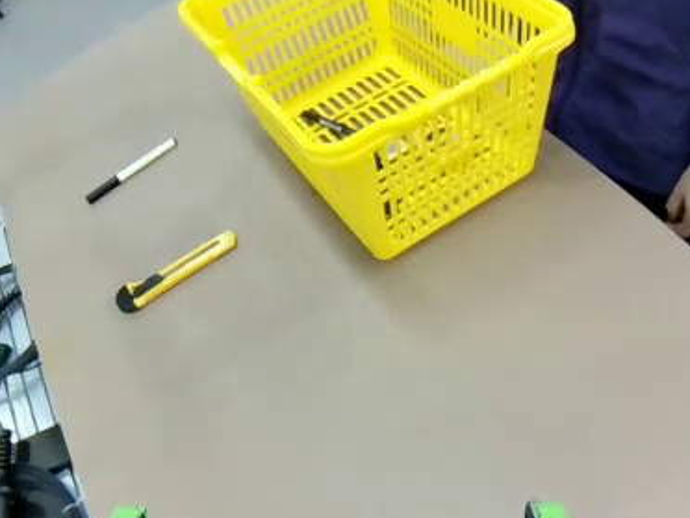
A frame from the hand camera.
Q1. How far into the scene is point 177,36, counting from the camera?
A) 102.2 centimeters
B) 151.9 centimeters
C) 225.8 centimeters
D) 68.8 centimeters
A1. A) 102.2 centimeters

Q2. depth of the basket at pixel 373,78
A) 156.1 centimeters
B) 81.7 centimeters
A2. B) 81.7 centimeters

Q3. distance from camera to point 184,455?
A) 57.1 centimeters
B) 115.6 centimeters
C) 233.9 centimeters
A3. A) 57.1 centimeters

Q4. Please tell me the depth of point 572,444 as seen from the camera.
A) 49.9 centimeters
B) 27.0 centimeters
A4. A) 49.9 centimeters

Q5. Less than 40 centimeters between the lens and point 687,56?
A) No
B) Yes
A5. A) No

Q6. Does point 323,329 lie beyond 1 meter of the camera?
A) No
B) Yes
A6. A) No

